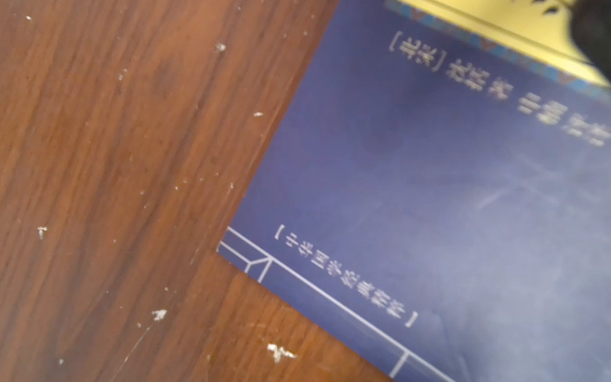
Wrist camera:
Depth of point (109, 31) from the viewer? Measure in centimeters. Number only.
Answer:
12.3
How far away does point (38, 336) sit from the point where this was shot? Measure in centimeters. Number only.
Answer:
11.4
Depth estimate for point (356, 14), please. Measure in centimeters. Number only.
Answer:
10.5
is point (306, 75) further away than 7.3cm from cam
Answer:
Yes
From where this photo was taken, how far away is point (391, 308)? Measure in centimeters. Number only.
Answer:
9.5
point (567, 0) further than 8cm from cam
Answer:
Yes
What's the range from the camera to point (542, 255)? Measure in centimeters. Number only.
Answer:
9.1
